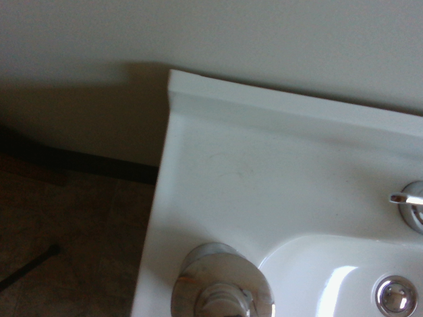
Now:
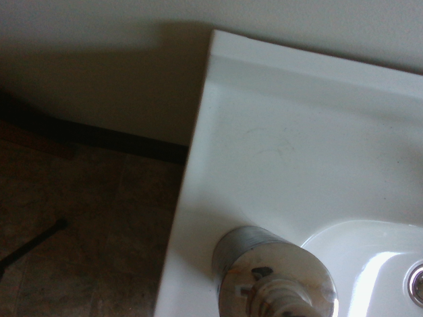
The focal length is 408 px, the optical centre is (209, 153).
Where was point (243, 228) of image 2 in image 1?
[206, 244]
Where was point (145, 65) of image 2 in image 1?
[121, 98]
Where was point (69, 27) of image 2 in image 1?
[49, 67]
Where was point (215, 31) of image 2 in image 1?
[172, 70]
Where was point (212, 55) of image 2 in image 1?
[170, 91]
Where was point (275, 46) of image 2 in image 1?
[226, 82]
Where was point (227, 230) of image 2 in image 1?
[193, 247]
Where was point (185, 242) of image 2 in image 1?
[155, 259]
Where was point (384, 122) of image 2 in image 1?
[333, 145]
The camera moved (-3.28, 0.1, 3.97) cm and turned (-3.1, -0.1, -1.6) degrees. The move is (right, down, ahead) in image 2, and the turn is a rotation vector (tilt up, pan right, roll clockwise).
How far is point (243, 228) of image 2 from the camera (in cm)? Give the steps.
In image 1: (206, 244)
Lens distortion: small
Corrected for the turn = (206, 244) rotated by (3.1, 0.1, 1.6) degrees = (205, 221)
Shift in x = 205 - 243 = -38 px
Pixels from centre = 205 - 209 = -4 px
Depth = (focal length * move right - pixels from centre * move ahead) / shift = (408 * (-3.28) - (-4) * 3.97) / (-38) = (-1338.24 - (-15.88)) / (-38) = -1322.36 / (-38) = 34.8 cm
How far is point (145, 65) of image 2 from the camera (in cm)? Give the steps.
In image 1: (121, 98)
Lens distortion: small
Corrected for the turn = (121, 98) rotated by (3.1, 0.1, 1.6) degrees = (123, 73)
Shift in x = 123 - 145 = -22 px
Pixels from centre = 123 - 209 = -86 px
Depth = (focal length * move right - pixels from centre * move ahead) / shift = (408 * (-3.28) - (-86) * 3.97) / (-22) = (-1338.24 - (-341.42)) / (-22) = -996.82 / (-22) = 45.3 cm
